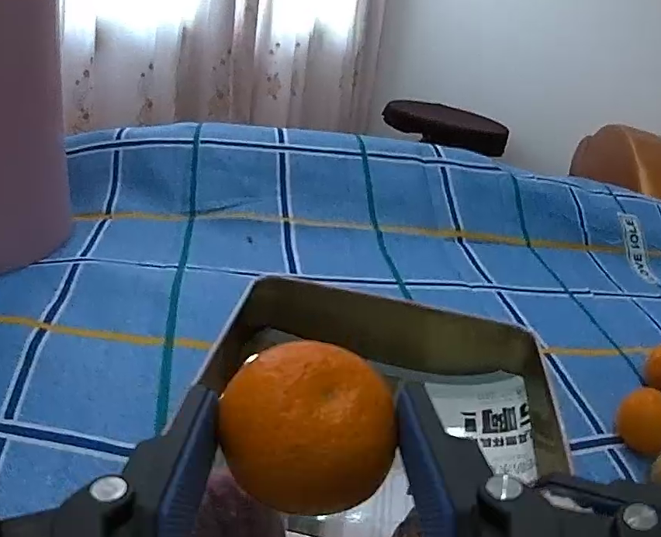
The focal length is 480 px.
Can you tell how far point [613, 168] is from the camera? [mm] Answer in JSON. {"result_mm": 1445}
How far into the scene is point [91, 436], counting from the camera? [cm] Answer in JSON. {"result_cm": 18.1}
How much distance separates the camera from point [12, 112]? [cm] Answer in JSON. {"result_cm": 25.1}
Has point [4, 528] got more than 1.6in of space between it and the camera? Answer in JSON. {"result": true}
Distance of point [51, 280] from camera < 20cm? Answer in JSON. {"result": false}
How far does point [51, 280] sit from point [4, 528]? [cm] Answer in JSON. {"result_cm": 25.6}
